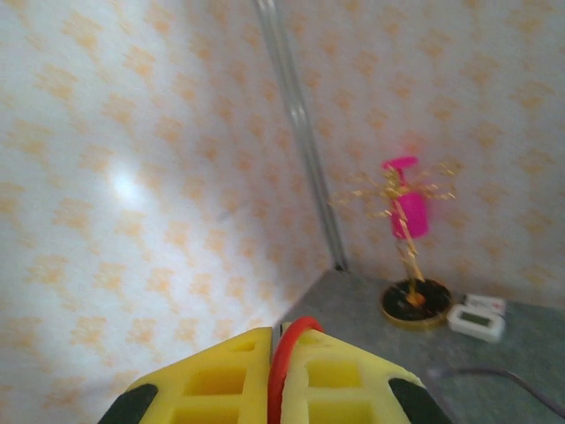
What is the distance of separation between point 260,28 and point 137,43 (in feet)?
1.03

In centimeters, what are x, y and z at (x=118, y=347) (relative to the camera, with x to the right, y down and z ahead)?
(-27.8, 23.5, 60.2)

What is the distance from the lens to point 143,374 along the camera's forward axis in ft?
2.09

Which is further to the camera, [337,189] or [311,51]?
[337,189]

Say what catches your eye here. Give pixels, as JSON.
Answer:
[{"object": "red cable", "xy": [281, 371]}]

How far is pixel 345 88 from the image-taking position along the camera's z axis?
2.565 feet

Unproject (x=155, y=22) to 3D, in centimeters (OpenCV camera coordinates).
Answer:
(-22.0, -34.2, 61.9)

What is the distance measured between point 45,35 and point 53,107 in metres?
0.10

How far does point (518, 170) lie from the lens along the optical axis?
0.64m

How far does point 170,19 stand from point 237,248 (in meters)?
0.47

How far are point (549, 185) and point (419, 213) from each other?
235 millimetres

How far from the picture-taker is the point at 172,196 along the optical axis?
663mm

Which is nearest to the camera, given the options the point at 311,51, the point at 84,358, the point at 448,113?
the point at 84,358

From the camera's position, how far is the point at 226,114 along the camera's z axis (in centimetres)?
74.2

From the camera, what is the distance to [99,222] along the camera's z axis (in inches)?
22.39

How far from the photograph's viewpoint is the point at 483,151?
0.67 metres

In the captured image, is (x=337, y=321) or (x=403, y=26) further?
(x=337, y=321)

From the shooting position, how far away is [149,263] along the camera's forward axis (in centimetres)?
63.7
